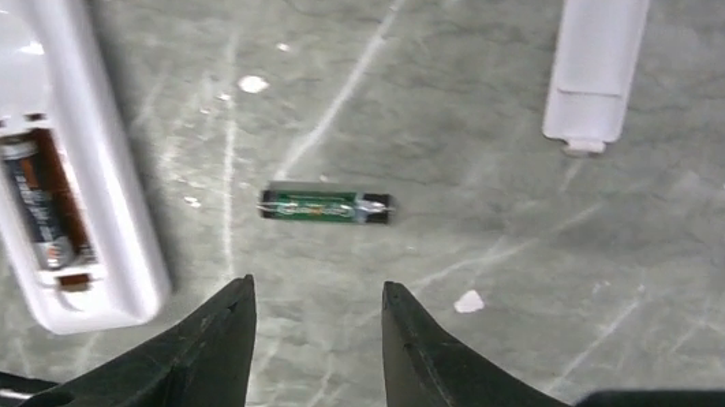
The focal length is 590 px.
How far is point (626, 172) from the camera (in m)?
0.191
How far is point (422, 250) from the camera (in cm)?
20.6
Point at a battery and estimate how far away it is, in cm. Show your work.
Pixel: (19, 153)
Endpoints: (14, 137), (62, 267)
Size in pixels = sqrt((62 - 14)**2 + (267 - 137)**2) = 139 px
True size ~ 4.4 cm
Depth = focal length * true size / size in pixels = 590 * 4.4 / 139 = 18.7 cm
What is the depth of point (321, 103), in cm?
18.9
